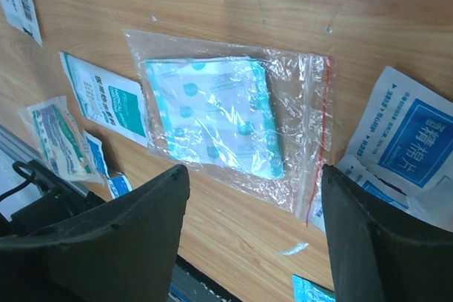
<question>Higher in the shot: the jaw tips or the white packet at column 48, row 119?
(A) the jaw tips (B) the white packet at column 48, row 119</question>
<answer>(B) the white packet at column 48, row 119</answer>
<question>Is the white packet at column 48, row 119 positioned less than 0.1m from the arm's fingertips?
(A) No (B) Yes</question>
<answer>(A) No</answer>
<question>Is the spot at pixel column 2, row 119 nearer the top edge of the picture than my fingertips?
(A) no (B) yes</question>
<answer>(B) yes</answer>
